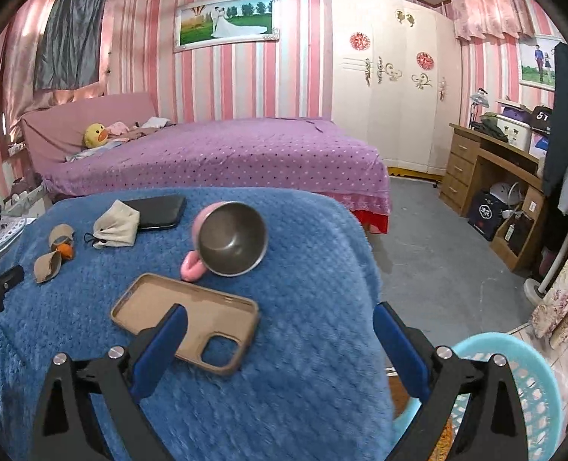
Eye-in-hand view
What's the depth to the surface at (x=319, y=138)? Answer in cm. Close to 104.3cm.
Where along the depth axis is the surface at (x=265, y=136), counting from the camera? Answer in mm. Around 1081mm.
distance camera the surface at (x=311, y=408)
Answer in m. Around 0.127m.
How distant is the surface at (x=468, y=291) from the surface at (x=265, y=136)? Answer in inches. Close to 50.7in.
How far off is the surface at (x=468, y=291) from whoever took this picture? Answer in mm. Looks like 853mm.
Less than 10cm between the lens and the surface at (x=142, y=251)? no
